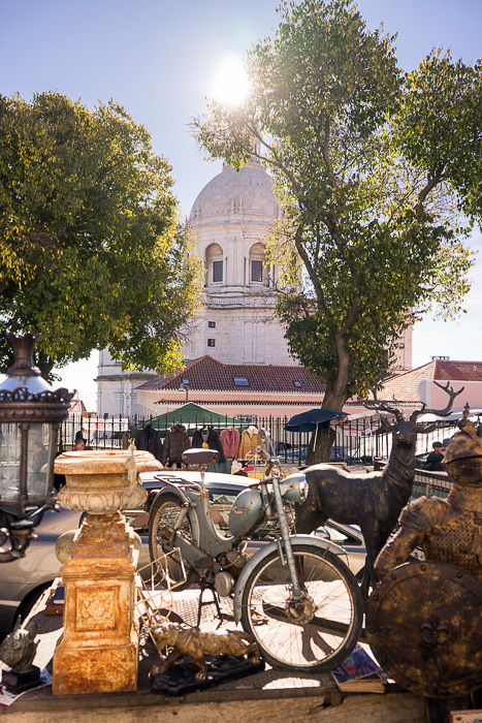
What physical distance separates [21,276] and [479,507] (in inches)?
624

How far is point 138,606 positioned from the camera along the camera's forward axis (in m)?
5.15

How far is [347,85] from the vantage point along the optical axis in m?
15.0

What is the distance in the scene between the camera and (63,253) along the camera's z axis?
17.6m

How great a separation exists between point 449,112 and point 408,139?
3.97 ft

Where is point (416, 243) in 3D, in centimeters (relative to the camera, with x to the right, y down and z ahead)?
(462, -311, 1559)

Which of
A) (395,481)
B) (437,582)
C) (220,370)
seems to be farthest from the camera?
(220,370)

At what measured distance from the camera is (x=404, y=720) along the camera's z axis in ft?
13.1

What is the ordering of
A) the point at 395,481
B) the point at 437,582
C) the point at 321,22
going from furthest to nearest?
the point at 321,22, the point at 395,481, the point at 437,582

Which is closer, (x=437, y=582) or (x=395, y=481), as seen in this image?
(x=437, y=582)

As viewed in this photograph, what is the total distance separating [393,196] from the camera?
56.4ft

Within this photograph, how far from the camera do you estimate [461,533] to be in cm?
391

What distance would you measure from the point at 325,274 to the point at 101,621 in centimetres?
1316

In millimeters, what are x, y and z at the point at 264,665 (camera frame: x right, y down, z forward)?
(169, 2170, 4227)

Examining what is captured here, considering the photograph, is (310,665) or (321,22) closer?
(310,665)

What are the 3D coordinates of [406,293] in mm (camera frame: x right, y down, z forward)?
(4317, -1767, 15477)

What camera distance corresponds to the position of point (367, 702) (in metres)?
3.96

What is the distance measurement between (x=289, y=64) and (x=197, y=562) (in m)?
14.0

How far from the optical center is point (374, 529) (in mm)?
4961

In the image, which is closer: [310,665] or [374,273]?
[310,665]

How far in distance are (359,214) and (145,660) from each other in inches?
548

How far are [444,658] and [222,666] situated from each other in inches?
59.4

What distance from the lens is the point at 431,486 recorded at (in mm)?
5926
